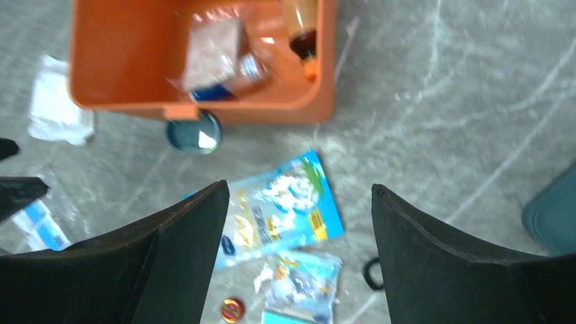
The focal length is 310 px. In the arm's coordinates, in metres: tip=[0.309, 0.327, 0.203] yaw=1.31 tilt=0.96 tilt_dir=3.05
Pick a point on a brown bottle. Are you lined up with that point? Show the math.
Brown bottle: pixel (300, 22)
Going straight down, the gripper lands at: (345, 179)
Error right in the picture ≈ -0.038 m
Error up in the picture ≈ 0.154 m
Picture right, in the arm's axes = (cos(yaw), sin(yaw)) = (cos(1.31), sin(1.31)) = (0.258, 0.966)
Picture up, in the arm's axes = (-sin(yaw), cos(yaw)) = (-0.966, 0.258)
Move = error right × picture right + error up × picture up = -0.038 × (0.258, 0.966) + 0.154 × (-0.966, 0.258) = (-0.159, 0.003) m
Goal = tip + move = (0.309, 0.327) + (-0.159, 0.003) = (0.150, 0.330) m
Distance to move = √((-0.159)² + 0.003²) = 0.159 m
Lined up (within 0.02 m)? 0.159 ≥ 0.02, so no
